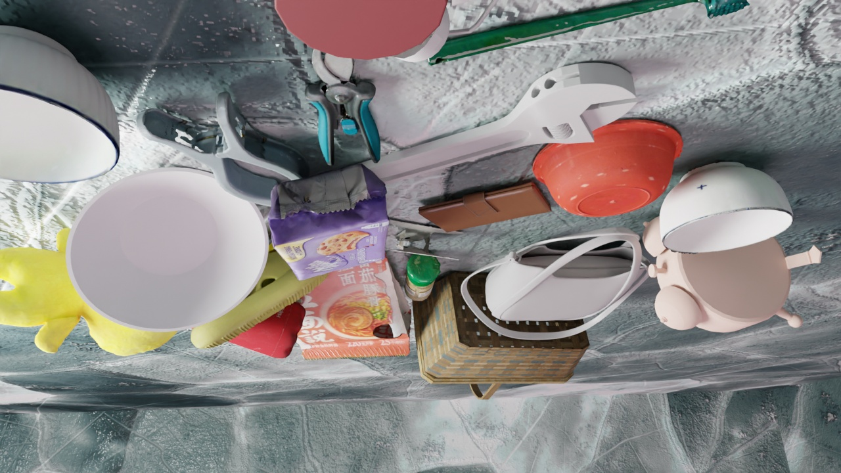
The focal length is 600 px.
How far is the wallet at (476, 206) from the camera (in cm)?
62.7
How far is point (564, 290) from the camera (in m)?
0.699
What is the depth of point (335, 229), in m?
0.521
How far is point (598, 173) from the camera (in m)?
0.513
